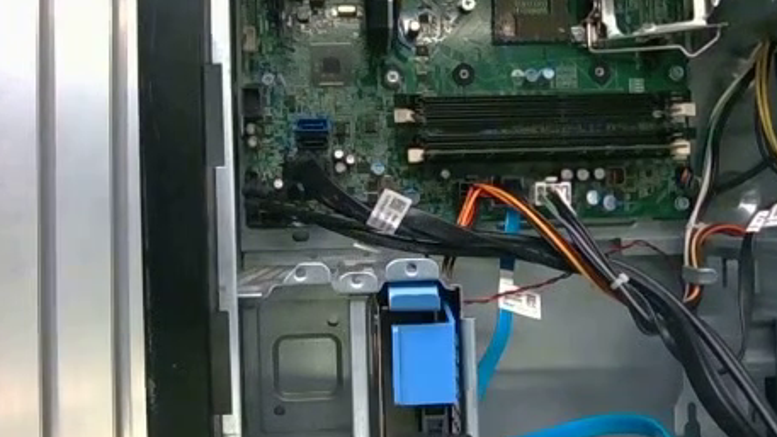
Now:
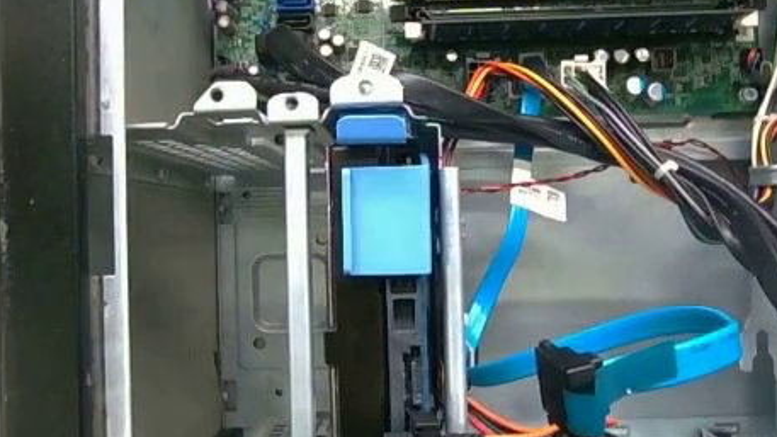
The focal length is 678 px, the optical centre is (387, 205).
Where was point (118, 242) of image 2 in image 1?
[234, 388]
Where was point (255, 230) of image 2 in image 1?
[275, 312]
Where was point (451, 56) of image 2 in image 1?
[444, 174]
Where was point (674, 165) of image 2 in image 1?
[625, 278]
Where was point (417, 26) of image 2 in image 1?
[419, 152]
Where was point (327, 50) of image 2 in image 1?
[341, 167]
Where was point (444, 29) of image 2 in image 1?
[441, 156]
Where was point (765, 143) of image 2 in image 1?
[695, 248]
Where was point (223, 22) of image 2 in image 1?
[252, 143]
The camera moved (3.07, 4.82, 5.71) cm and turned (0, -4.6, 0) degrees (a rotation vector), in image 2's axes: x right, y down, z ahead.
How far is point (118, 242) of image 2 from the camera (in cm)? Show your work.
In image 1: (234, 388)
Lens distortion: small
Corrected for the turn = (234, 388) rotated by (0, 4.6, 0) degrees = (290, 385)
Shift in x = 290 − 118 = 172 px
Pixels from centre = 290 − 387 = -97 px
Depth = (focal length × move right − pixels from centre × move ahead) / shift = (678 × 3.07 − (-97) × 5.71) / 172 = (2081.46 − (-553.87)) / 172 = 2635.33 / 172 = 15.3 cm
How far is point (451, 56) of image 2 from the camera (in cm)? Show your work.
In image 1: (444, 174)
Lens distortion: small
Corrected for the turn = (444, 174) rotated by (0, 4.6, 0) degrees = (499, 174)
Shift in y = 174 − 56 = 118 px
Pixels from centre = 174 − 205 = -31 px
Depth = (focal length × move down − pixels from centre × move ahead) / shift = (678 × 4.82 − (-31) × 5.71) / 118 = (3267.96 − (-177.01)) / 118 = 3444.97 / 118 = 29.2 cm
